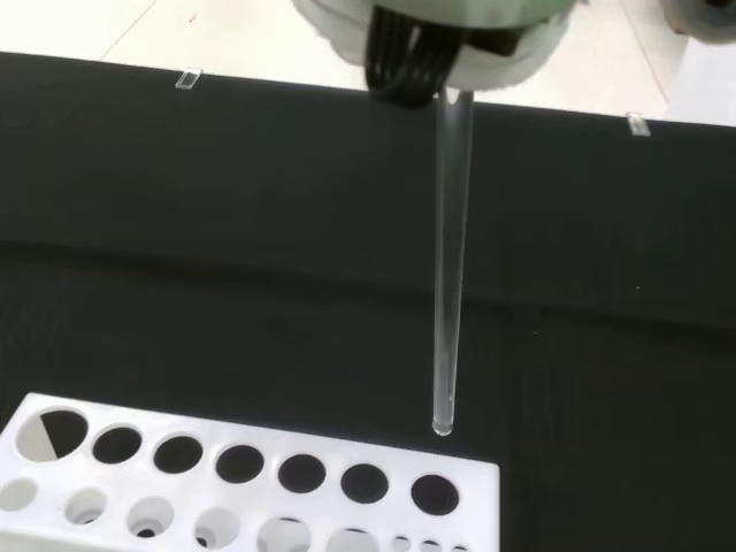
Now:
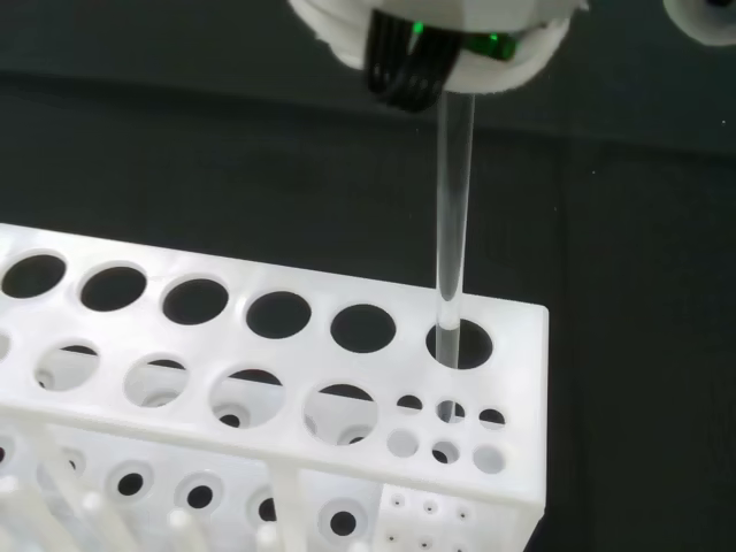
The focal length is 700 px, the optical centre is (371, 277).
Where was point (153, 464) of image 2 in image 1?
out of view
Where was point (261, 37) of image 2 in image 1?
[262, 213]
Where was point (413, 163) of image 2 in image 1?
[390, 325]
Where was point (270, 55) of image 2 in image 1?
[270, 230]
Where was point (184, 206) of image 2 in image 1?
[205, 365]
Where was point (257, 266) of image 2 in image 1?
[283, 434]
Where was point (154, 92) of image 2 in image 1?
[175, 263]
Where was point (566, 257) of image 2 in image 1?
[515, 406]
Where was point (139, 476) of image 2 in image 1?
out of view
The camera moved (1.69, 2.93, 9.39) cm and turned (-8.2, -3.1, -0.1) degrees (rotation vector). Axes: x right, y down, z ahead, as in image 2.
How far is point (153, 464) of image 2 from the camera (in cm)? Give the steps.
Match in image 1: out of view, so can't triangulate
Estimated depth ≈ 28.5 cm
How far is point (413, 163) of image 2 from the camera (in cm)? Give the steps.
Match in image 1: (390, 325)
Lens distortion: small
Corrected for the turn = (390, 325) rotated by (8.2, 3.1, 0.1) degrees = (428, 225)
Disparity in y = 225 - 163 = 62 px
Pixels from centre = 225 - 277 = -52 px
Depth = (focal length × move down - pixels from centre × move ahead) / disparity = (700 × 2.93 - (-52) × 9.39) / 62 = (2051 - (-488.28)) / 62 = 2539.28 / 62 = 41.0 cm
